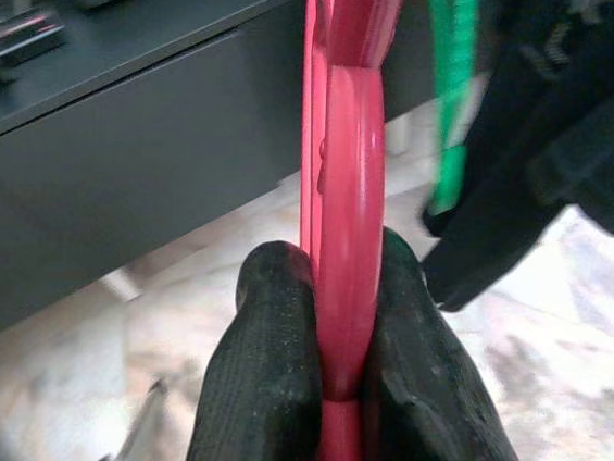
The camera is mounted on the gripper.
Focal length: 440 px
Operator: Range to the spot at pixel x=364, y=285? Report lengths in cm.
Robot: about 6.2 cm
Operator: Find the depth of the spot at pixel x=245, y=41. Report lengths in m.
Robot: about 0.609 m
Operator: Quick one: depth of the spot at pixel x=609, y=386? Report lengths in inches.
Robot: about 31.9 in
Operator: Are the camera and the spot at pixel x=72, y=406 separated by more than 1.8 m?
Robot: nope
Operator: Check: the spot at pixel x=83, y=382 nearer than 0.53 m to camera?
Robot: nope
